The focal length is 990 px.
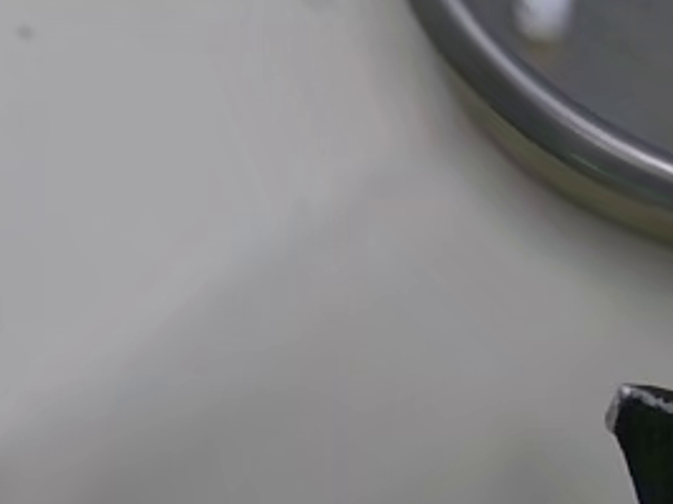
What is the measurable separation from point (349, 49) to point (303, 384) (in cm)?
6.0

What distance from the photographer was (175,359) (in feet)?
0.476

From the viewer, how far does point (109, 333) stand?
14.7 cm

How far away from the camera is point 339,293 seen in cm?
15.1

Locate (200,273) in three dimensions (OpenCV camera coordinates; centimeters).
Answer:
(-2.1, 0.3, 15.2)

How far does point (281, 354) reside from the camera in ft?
0.479

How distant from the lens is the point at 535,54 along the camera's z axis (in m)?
0.164

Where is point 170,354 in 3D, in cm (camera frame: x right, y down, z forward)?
(-2.5, 1.5, 14.5)

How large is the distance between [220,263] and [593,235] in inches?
2.23

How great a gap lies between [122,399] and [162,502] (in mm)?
17

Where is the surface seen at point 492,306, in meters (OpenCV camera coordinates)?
(0.023, 0.008, 0.150)

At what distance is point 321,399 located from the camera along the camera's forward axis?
0.142 metres

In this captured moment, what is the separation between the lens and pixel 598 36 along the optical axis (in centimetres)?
16.8

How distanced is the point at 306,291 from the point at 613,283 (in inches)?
1.79

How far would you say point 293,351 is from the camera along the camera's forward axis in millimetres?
146

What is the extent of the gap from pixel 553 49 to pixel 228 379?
7.4 cm

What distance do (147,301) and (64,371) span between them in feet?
0.055

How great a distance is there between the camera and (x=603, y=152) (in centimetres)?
13.5
